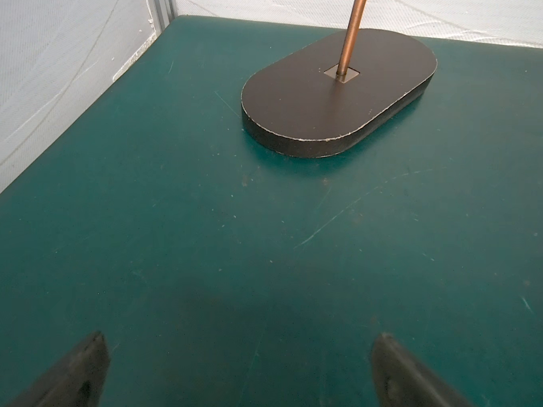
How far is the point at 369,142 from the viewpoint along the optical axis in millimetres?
244

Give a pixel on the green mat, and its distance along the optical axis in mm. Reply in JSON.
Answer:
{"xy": [149, 236], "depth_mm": 181}

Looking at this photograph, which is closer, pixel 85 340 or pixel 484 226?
pixel 85 340

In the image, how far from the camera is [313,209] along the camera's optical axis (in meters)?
0.20

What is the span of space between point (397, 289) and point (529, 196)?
0.13m

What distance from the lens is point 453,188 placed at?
0.710 ft

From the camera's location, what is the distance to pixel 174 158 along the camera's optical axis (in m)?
0.23

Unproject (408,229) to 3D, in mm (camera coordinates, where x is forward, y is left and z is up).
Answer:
(194, -90, -16)

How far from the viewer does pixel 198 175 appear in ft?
0.70

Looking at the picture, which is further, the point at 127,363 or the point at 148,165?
the point at 148,165

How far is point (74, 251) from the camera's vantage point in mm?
171

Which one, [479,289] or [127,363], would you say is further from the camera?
[479,289]

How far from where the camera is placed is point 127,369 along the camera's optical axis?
136 mm

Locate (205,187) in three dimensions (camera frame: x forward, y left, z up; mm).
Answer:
(208, 53, 12)

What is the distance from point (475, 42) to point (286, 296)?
37.2cm

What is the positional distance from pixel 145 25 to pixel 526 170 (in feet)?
1.50

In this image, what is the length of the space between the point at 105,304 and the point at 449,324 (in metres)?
0.20

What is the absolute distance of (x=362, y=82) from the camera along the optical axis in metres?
0.26
